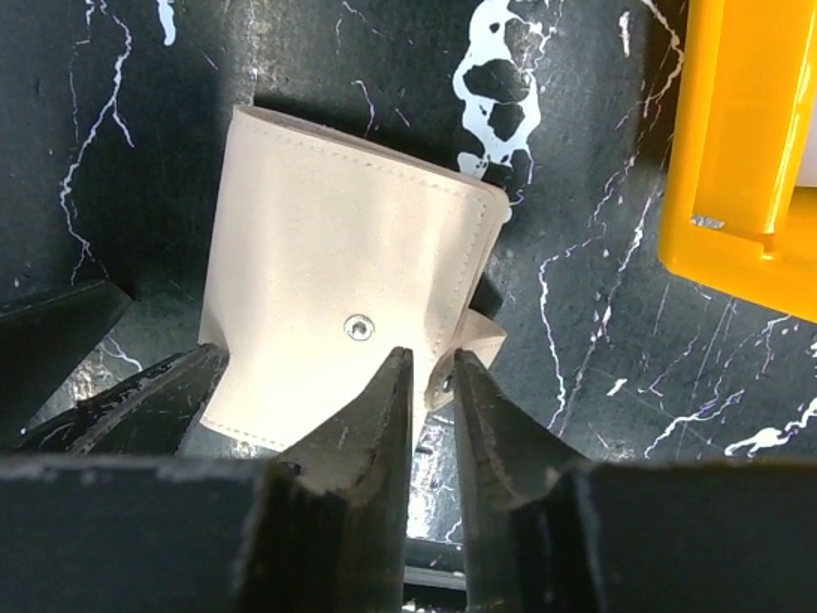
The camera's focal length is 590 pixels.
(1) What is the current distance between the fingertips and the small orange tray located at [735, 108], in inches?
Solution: around 3.6 inches
